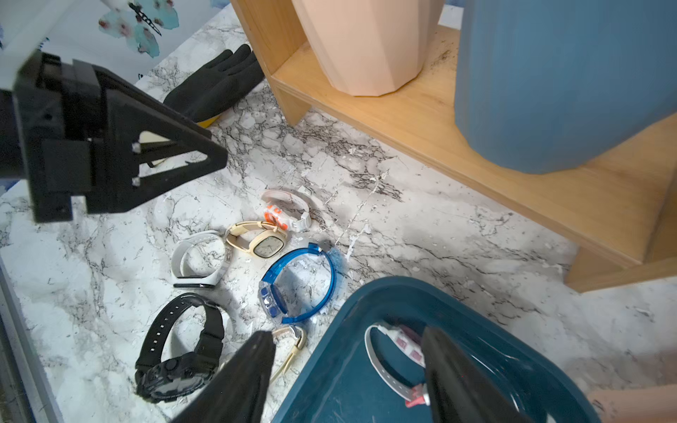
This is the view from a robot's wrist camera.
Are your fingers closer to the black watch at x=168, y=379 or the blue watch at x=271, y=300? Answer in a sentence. My pick is the blue watch.
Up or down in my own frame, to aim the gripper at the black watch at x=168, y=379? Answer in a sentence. It's down in the gripper's frame.
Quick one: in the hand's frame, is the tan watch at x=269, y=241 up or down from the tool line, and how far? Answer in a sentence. The gripper should go 5.3 cm down.
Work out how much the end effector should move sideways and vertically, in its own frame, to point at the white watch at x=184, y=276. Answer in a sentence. Move 17.5 cm left and 9.2 cm down.
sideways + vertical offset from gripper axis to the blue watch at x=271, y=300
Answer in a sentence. You'd move 6.3 cm left and 7.8 cm down.
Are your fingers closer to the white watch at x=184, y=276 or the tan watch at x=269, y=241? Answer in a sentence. My pick is the tan watch.
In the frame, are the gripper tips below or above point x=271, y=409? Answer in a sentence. In the frame, the gripper tips are above point x=271, y=409.
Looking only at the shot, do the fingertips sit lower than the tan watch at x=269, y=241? Yes.
